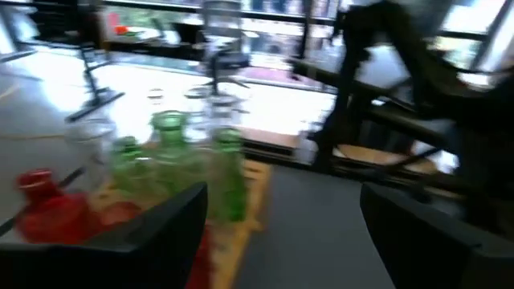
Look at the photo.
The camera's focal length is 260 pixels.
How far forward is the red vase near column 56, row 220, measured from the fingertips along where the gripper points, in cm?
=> 10.4
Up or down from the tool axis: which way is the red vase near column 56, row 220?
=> down
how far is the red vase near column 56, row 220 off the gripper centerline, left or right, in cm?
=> left 19.9
